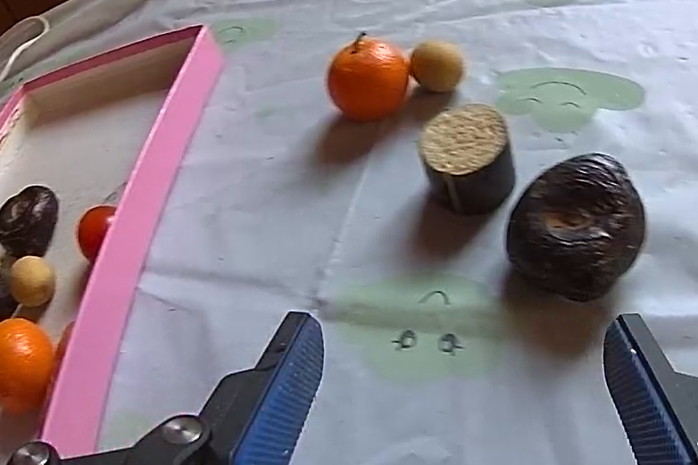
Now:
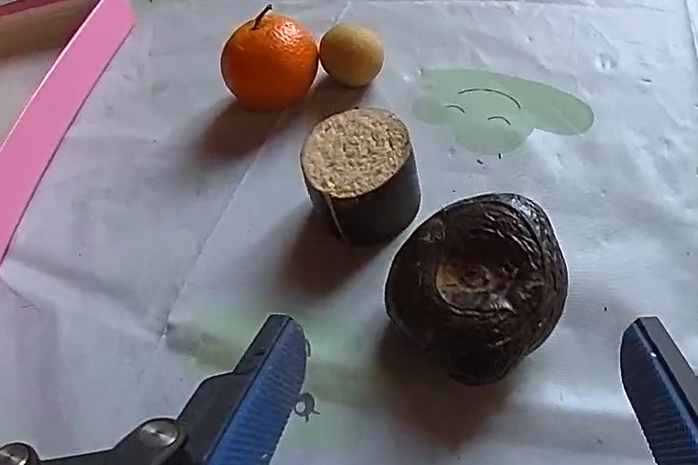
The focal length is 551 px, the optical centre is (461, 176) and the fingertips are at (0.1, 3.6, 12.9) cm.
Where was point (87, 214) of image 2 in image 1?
[219, 225]
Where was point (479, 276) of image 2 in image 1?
[579, 216]
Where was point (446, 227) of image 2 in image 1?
[548, 184]
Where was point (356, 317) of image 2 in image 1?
[480, 270]
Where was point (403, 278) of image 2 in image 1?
[519, 229]
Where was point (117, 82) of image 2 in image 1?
[221, 114]
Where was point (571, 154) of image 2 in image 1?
[631, 125]
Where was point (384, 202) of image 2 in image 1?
[493, 175]
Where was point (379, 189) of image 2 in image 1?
[490, 165]
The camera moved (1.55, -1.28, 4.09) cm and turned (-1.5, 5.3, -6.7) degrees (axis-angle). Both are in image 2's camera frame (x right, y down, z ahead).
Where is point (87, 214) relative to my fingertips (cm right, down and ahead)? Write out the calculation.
Same point in image 1: (219, 225)
Lens distortion: too large to triangulate
Depth by eye ≈ 17.7 cm
Right of the camera ≈ -14.5 cm
Down from the camera ≈ 1.5 cm
Offset = (right, down, depth) - fingertips = (-14.5, 1.5, 17.7) - (0.1, 3.6, 12.9) = (-14.6, -2.1, 4.8) cm
Would closing now pinch that exact spot? no
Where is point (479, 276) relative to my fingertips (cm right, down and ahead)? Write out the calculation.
Same point in image 1: (579, 216)
Lens distortion: small
Without the rotation = (579, 216) rotated by (1.5, -5.3, 6.7) degrees = (522, 211)
Parallax in y = 211 - 276 = -65 px
Pixels from centre = 211 - 176 = 35 px
Depth = (focal length * move down - pixels from centre * move ahead) / parallax = (551 * (-1.28) - 35 * 4.09) / (-65) = (-705.28 - 143.15) / (-65) = -848.43 / (-65) = 13.1 cm
Right of the camera = (x - centre x) * depth / focal length = (479 - 461) * 13.1 / 551 = 0.4 cm
Down from the camera = (y - centre y) * depth / focal length = (276 - 176) * 13.1 / 551 = 2.4 cm
Offset = (right, down, depth) - fingertips = (0.4, 2.4, 13.1) - (0.1, 3.6, 12.9) = (0.3, -1.2, 0.2) cm
Would closing now pinch that exact spot? maybe
